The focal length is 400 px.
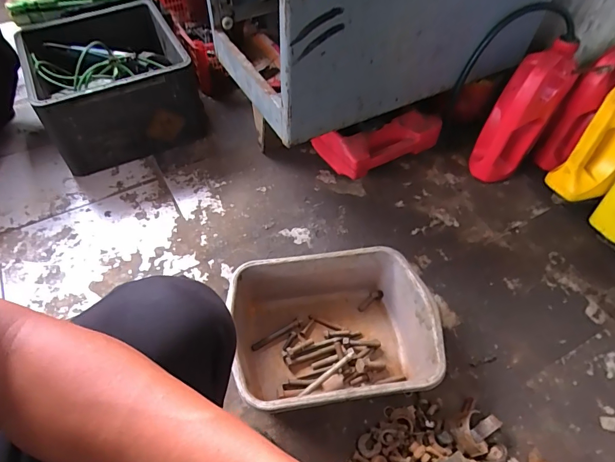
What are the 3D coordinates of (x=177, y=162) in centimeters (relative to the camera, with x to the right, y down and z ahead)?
(-33.8, -17.4, 100.9)

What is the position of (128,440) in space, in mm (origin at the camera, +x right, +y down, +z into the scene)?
(-102, 119, 212)

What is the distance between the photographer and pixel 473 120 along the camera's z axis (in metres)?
1.026

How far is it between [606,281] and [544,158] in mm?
296

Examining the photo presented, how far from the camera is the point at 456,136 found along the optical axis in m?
1.044

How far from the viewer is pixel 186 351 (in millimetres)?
300

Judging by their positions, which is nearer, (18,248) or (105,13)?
(18,248)

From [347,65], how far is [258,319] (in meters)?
0.486

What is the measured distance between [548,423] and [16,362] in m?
0.760

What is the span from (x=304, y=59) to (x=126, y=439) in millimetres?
598

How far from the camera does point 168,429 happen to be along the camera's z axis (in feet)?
0.704

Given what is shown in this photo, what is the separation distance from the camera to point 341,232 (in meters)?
0.899

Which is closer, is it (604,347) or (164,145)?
(604,347)

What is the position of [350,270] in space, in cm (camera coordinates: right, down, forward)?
(8.0, 7.6, 75.6)

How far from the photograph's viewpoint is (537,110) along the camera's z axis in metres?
0.801

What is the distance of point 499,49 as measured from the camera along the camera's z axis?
84.1cm

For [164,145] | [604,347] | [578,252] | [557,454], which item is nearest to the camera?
[557,454]

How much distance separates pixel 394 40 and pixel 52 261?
0.781m

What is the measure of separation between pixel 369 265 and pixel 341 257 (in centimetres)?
6.2

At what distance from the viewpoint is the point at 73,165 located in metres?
0.896

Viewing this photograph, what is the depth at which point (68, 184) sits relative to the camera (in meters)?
0.905

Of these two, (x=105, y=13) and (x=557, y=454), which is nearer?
(x=557, y=454)

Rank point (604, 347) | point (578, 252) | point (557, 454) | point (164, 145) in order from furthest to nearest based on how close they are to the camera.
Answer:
point (164, 145) > point (578, 252) > point (604, 347) > point (557, 454)
